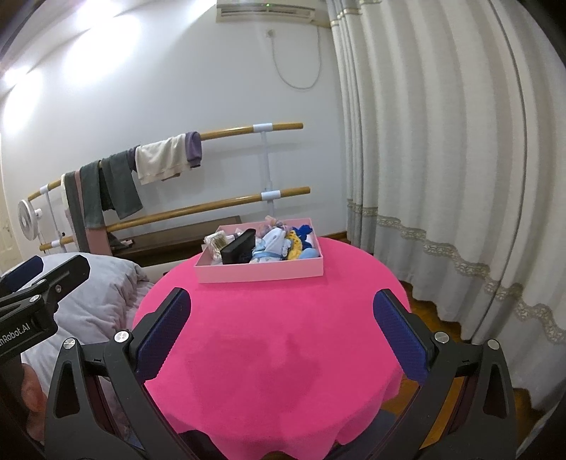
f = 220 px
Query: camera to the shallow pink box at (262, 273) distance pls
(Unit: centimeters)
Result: 45.4cm
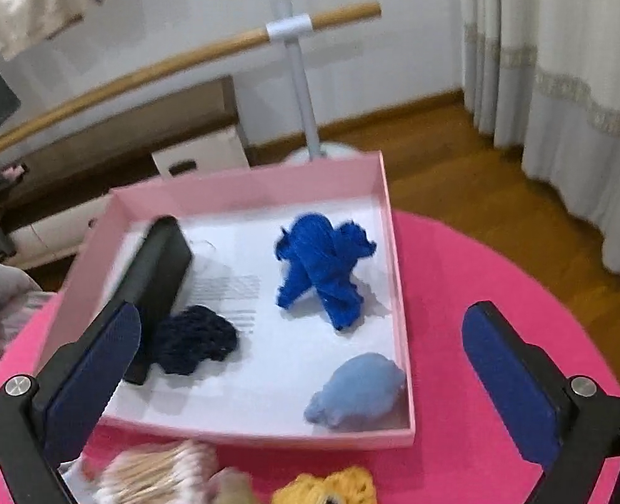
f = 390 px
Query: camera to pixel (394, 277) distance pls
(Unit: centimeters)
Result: 26.7cm
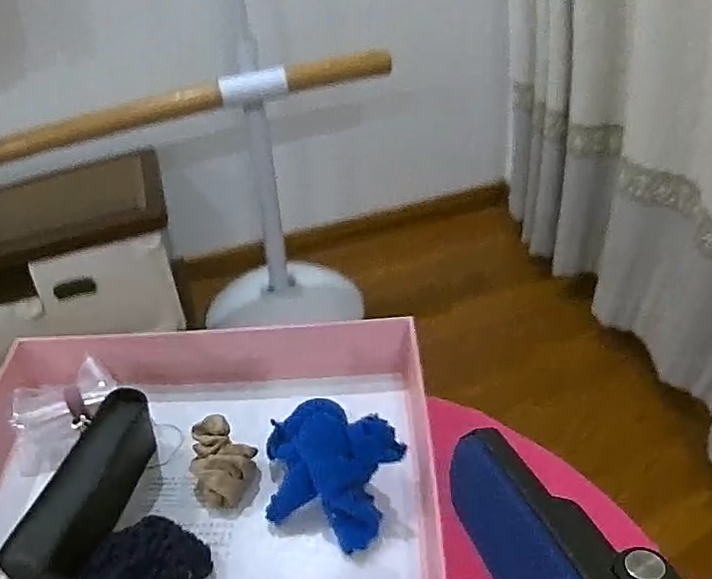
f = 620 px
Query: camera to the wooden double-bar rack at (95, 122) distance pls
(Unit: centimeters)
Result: 102.7cm
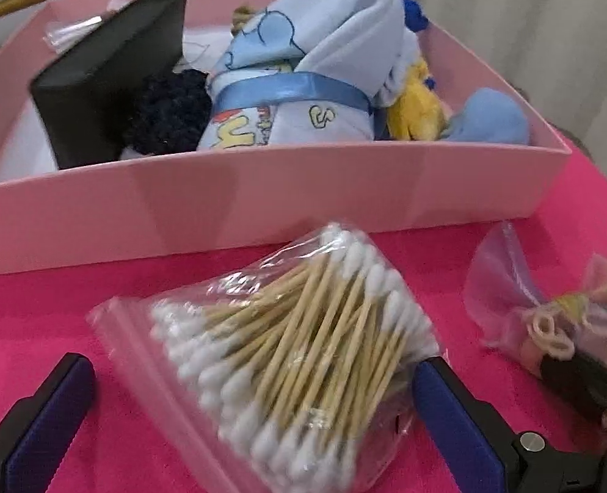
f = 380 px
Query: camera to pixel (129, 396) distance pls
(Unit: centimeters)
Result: 9.4cm
